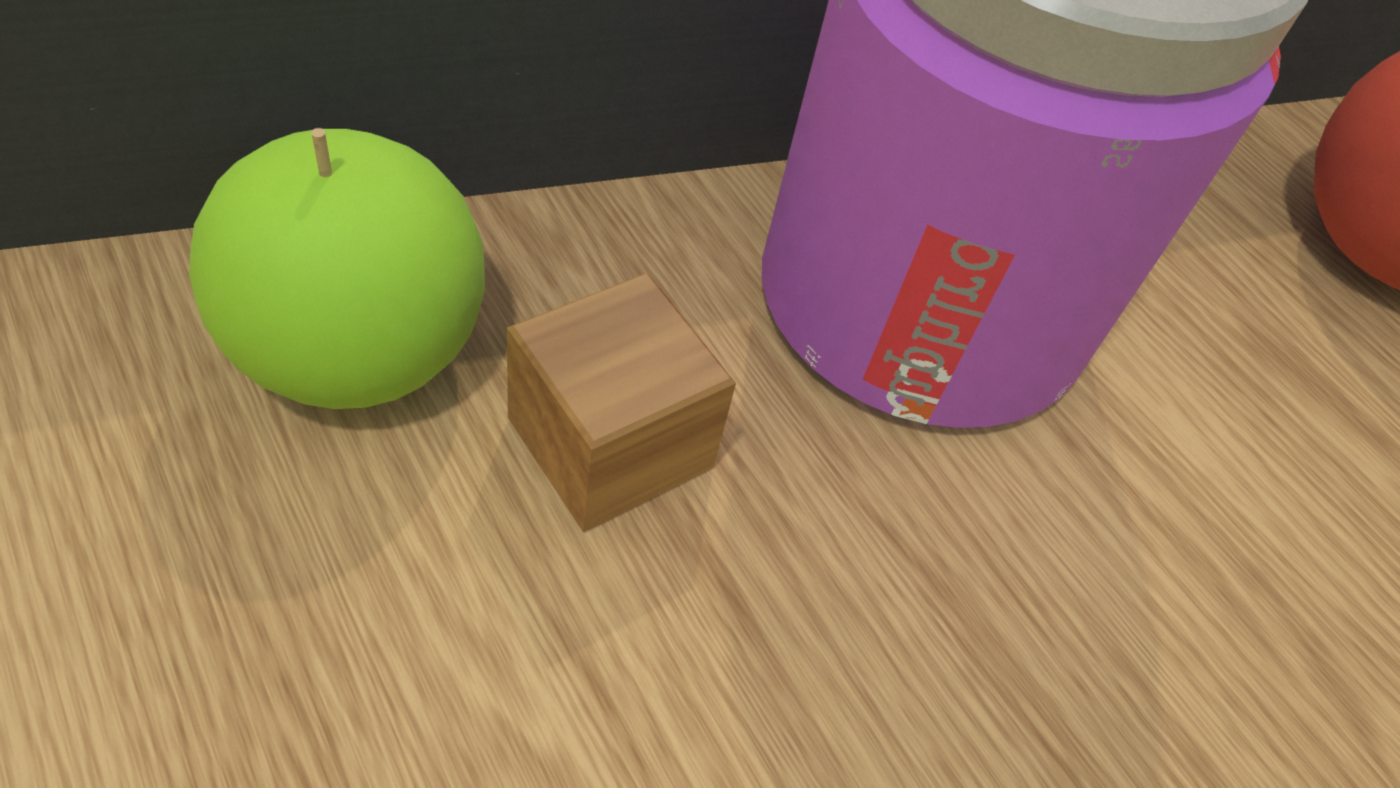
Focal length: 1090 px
Operator: depth from camera for the block at (616, 398)
Robot: About 21.8 centimetres.
Operator: For this image, determine the depth of point (413, 188).
Robot: About 22.1 centimetres.
Operator: How much further away from here is point (796, 103) than point (481, 276)?
Robot: About 6.8 centimetres.
